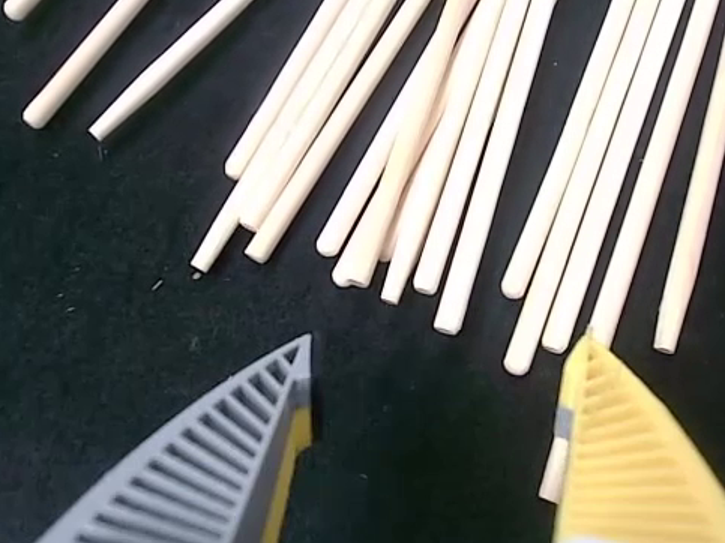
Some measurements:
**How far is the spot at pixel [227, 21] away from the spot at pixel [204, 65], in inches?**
Roughly 0.5 in

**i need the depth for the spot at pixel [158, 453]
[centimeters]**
Roughly 10.0 cm

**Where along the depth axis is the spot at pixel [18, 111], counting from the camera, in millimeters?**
Roughly 187 mm

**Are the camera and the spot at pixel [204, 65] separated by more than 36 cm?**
No

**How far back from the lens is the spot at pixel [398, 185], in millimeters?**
Roughly 173 mm

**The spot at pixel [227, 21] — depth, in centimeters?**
Roughly 19.0 cm

